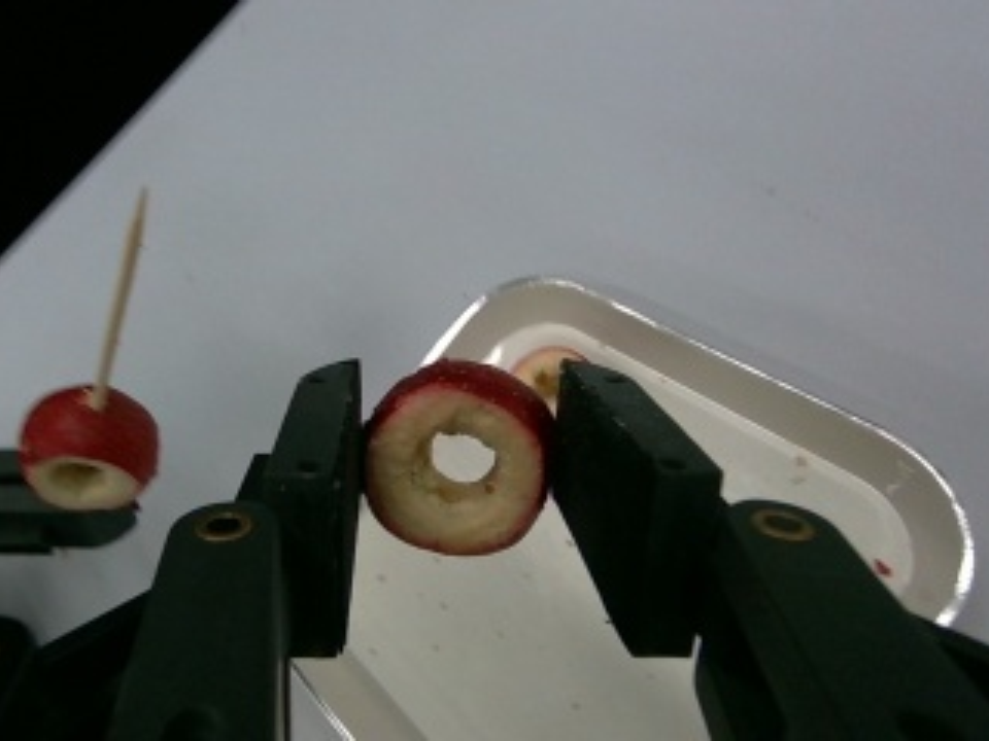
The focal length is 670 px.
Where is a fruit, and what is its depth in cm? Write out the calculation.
Location: (458, 517)
Opposite edges: (452, 554), (463, 363)
Span in pixels = √((463 − 452)² + (554 − 363)²) = 191 px
Actual span ≈ 2.4 cm
Distance = focal length × actual span / span in pixels = 670 × 2.4 / 191 = 8.4 cm
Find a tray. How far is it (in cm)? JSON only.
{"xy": [486, 656], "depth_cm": 19.5}
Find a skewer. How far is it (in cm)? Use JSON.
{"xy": [94, 402], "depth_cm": 15.0}
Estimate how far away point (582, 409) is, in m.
0.09
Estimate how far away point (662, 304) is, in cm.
22.2
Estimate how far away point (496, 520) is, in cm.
8.3
